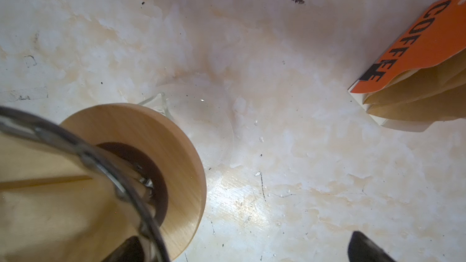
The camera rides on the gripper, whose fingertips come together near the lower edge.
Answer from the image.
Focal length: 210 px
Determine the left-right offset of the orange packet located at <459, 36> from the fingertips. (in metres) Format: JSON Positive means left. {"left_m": -0.147}
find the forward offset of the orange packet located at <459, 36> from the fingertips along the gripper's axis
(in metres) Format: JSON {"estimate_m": 0.089}
